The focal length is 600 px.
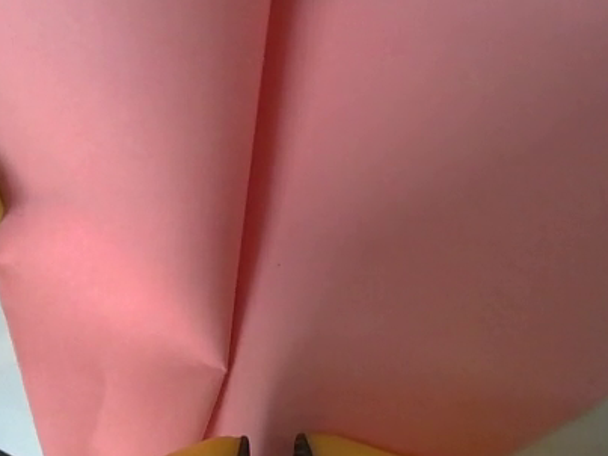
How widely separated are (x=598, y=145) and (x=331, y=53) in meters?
0.03

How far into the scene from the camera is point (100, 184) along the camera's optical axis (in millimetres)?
83

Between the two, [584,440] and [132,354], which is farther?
[132,354]

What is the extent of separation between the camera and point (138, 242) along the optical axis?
0.09m

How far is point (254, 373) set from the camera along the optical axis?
0.09 metres

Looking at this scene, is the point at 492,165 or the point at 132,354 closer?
the point at 492,165

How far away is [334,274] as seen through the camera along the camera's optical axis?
0.08 meters

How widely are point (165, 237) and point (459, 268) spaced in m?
0.04

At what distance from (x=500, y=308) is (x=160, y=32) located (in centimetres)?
5.4

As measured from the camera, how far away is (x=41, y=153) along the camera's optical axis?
82 millimetres

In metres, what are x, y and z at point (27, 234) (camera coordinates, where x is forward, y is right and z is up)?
(0.089, -0.043, -0.001)

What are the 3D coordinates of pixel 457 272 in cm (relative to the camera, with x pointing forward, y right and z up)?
(7.5, 1.9, -0.6)

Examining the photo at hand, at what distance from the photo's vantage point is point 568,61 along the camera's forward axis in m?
0.07

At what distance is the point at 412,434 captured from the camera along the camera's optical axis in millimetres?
82

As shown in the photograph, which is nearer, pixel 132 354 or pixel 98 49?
pixel 98 49

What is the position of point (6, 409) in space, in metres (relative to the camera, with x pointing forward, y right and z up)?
(0.135, -0.070, -0.043)

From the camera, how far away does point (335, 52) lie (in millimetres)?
77

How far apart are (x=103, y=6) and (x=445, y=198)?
4.9 cm

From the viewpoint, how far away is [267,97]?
0.271 feet

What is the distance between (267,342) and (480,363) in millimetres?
31

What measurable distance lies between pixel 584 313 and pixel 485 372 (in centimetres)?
1.4
